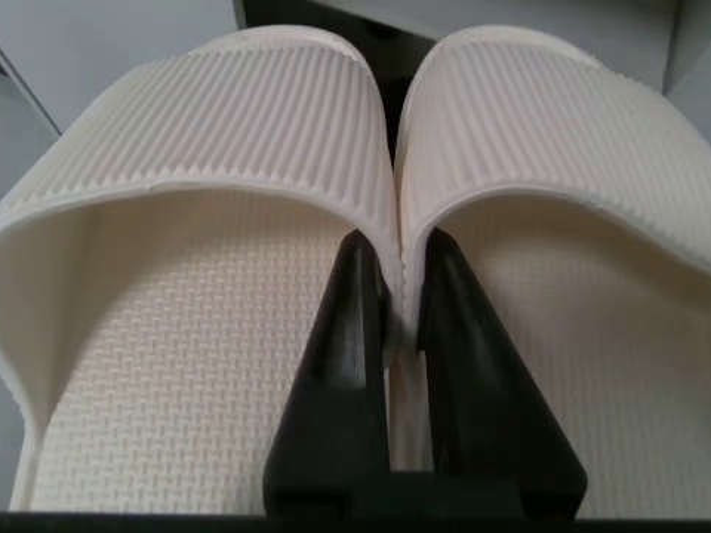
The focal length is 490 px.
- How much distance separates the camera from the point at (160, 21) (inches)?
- 13.6 inches
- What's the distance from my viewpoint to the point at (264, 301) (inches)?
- 5.6 inches
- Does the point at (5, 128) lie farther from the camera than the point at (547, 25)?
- yes
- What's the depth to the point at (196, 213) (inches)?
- 6.0 inches
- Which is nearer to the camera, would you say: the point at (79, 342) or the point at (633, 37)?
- the point at (79, 342)
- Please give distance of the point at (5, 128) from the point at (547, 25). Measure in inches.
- 44.9 inches
